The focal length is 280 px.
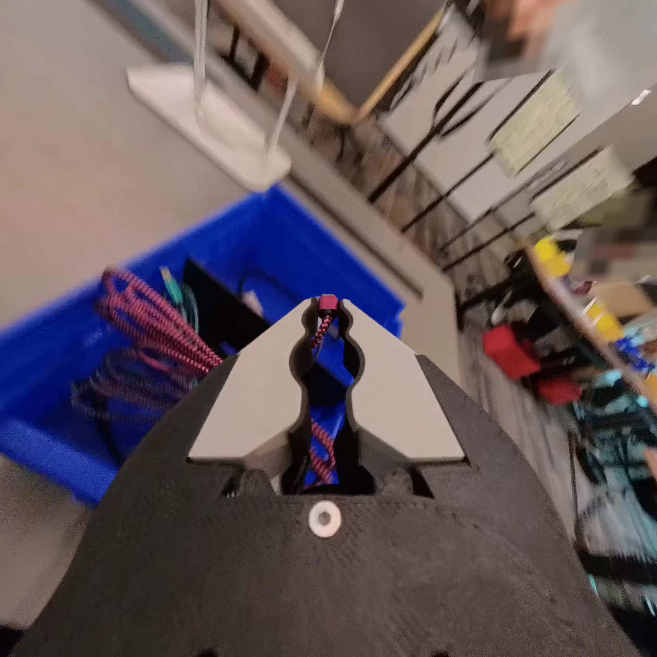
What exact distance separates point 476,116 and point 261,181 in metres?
4.326

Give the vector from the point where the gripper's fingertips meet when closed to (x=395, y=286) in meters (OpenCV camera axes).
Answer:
(0.139, -0.072, 0.420)

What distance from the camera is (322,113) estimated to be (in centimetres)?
275.6

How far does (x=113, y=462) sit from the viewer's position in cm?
19.5

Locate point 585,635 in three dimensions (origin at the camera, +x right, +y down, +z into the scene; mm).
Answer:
(36, 43, 39)

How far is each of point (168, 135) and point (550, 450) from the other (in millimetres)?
3255

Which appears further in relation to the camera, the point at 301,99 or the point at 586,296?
the point at 301,99

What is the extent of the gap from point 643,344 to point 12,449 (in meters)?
4.911

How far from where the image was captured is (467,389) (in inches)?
79.24

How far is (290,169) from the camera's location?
537 mm

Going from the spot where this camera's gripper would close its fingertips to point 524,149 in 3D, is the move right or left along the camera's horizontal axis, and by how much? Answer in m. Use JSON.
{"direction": "right", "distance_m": 0.894}

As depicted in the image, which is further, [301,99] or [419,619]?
[301,99]

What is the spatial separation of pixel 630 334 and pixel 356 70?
4.527 meters

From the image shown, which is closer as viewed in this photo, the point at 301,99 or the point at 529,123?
the point at 529,123

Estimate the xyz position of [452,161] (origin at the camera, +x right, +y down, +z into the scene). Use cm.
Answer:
(176.7, -237.6, 392.5)

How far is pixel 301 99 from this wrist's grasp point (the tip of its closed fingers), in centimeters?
331.0

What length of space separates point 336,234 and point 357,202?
0.588 ft

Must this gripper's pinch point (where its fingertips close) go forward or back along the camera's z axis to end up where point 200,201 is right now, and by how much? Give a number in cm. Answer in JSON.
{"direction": "forward", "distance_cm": 20.8}

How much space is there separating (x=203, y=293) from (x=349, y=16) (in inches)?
15.83

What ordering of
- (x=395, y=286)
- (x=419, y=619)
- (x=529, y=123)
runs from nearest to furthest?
(x=419, y=619) → (x=395, y=286) → (x=529, y=123)

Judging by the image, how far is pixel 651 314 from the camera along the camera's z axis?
3.001 metres

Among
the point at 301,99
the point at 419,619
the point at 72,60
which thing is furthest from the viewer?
the point at 301,99

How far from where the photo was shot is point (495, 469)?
61mm

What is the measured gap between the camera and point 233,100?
529 millimetres

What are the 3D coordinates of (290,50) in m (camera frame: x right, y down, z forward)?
(-0.046, -0.332, 0.329)

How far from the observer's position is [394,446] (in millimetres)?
66

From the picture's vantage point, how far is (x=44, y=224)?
0.788 feet
